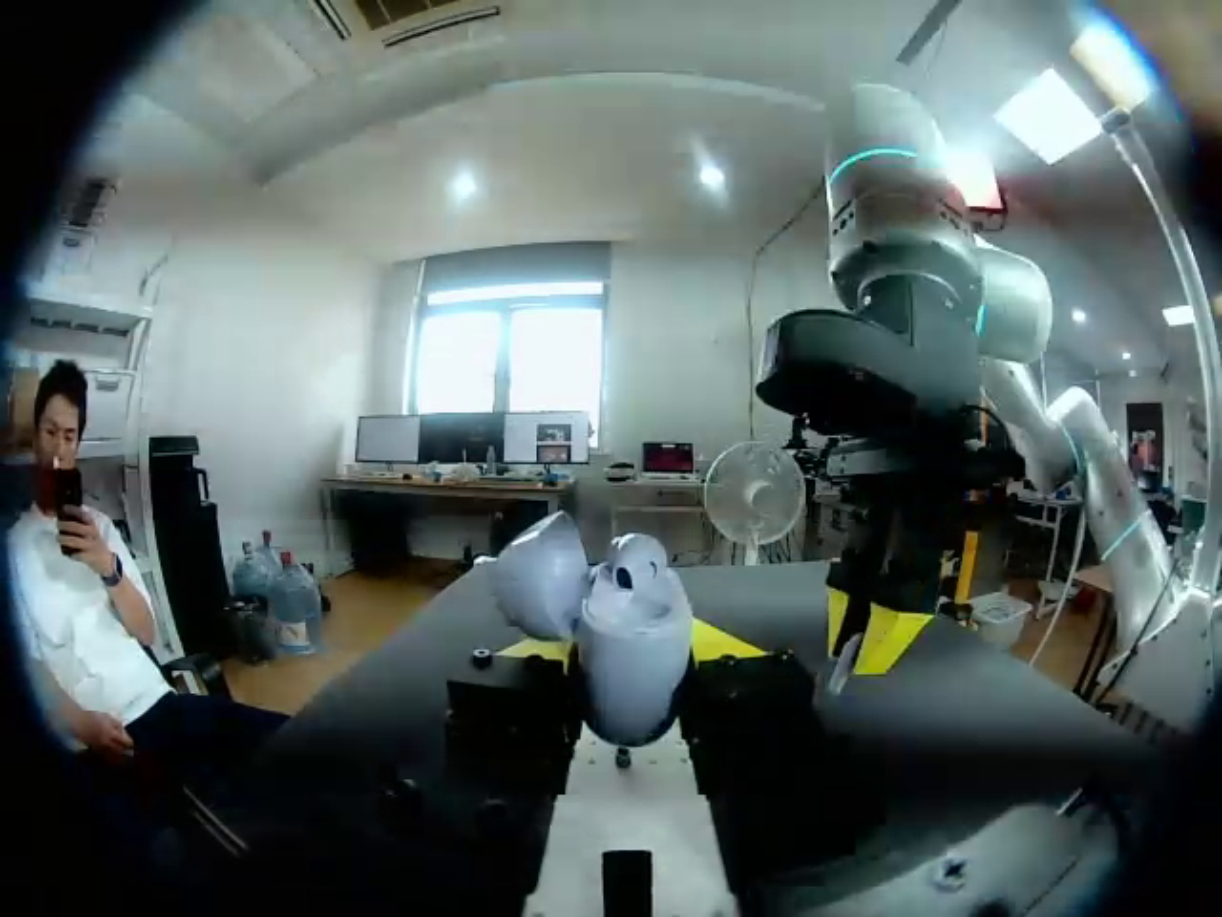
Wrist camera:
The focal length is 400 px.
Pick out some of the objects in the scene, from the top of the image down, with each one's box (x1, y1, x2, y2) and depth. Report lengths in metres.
1. computer monitor: [504, 411, 590, 464]; 2.525 m
2. computer monitor: [418, 413, 504, 464]; 2.499 m
3. computer monitor: [355, 415, 420, 464]; 2.464 m
4. white electric fan: [703, 441, 806, 565]; 1.170 m
5. computer monitor: [642, 441, 695, 474]; 2.655 m
6. wooden desk: [321, 474, 575, 567]; 2.025 m
7. wooden desk: [609, 480, 705, 537]; 2.577 m

